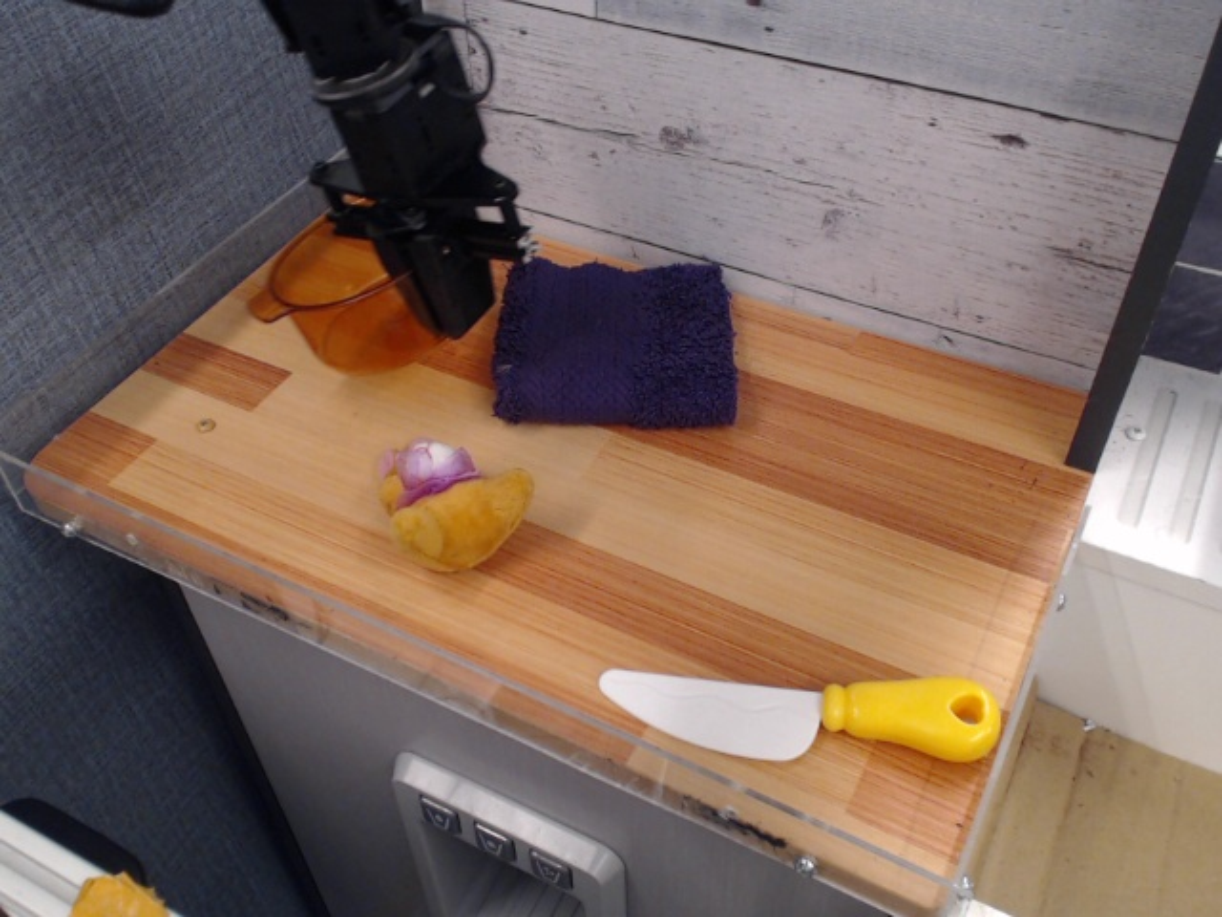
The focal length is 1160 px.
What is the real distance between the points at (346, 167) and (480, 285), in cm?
6.9
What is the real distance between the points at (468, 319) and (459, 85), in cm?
8.9
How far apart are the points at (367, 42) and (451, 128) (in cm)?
5.0
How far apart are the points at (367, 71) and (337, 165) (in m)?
0.069
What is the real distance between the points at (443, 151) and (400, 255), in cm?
4.5
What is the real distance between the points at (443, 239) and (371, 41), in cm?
7.5
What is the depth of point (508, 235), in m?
0.423
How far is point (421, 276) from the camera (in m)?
0.463
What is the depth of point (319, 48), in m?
0.391
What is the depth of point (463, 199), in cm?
41.4
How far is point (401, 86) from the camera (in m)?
0.406
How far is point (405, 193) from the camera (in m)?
0.424
